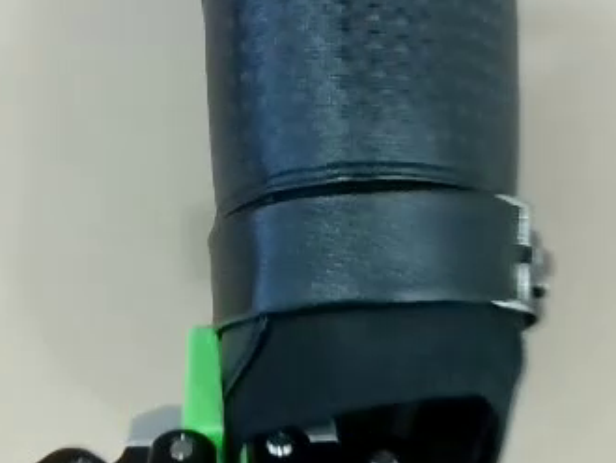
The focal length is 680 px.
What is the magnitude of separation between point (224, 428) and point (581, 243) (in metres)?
0.16

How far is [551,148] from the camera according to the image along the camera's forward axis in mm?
214

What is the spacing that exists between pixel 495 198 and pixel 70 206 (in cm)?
17.0

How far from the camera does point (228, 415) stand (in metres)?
0.11

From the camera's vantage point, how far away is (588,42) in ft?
0.66

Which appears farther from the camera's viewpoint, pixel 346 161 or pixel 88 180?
pixel 88 180

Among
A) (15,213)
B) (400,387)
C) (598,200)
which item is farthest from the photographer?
(15,213)

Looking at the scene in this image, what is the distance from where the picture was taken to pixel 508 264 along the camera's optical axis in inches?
4.81

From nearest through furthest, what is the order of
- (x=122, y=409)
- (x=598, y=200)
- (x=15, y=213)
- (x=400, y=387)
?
(x=400, y=387)
(x=598, y=200)
(x=15, y=213)
(x=122, y=409)

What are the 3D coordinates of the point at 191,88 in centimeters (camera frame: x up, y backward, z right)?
(4.7, -22.0, -3.8)

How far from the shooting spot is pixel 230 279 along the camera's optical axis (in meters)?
0.12

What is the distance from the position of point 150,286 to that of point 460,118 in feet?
0.52

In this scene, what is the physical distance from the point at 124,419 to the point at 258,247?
18.5cm

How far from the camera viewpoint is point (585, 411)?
247 mm

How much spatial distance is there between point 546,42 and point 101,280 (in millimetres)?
180

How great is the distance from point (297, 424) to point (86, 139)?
0.514 ft

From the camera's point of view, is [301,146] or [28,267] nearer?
[301,146]

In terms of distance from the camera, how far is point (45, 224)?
0.802 ft

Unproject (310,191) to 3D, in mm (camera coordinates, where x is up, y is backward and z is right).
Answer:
(7, -117, 1)

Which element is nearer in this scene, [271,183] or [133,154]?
[271,183]

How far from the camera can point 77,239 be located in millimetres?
245

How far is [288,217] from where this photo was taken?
11.7 centimetres

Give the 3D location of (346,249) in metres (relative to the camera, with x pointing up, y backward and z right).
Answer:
(-0.003, -0.114, 0.006)
